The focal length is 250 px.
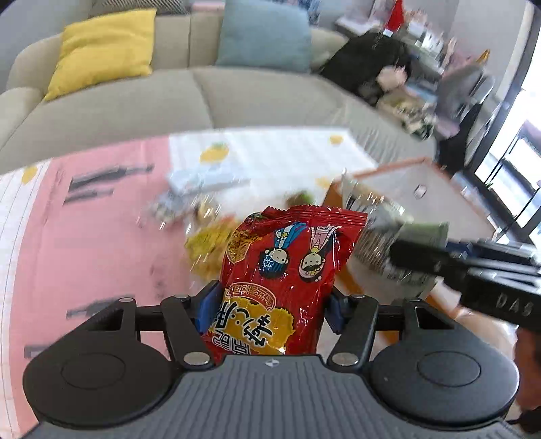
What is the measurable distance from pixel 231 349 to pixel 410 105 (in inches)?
46.79

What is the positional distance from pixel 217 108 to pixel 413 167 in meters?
0.533

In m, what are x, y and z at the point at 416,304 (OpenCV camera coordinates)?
(0.057, 0.031, 0.084)

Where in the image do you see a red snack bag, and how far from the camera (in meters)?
(287,270), 0.116 meters

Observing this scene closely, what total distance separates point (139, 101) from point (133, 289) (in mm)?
577

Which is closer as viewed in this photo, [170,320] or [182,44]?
[170,320]

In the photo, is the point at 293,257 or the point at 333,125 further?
the point at 333,125

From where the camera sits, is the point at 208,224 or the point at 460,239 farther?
the point at 460,239

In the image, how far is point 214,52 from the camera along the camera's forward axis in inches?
36.91

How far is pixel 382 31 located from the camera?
109.6 centimetres

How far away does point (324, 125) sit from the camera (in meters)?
0.700

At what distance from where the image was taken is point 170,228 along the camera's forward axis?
33.8 centimetres

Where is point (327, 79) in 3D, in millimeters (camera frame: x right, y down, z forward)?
(266, -701, 1042)

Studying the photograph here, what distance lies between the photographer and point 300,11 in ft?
3.052

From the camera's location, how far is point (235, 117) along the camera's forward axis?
2.044 ft

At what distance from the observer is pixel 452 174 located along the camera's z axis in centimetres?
115.4

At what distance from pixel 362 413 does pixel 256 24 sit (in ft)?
4.091

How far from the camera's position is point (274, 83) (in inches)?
32.60
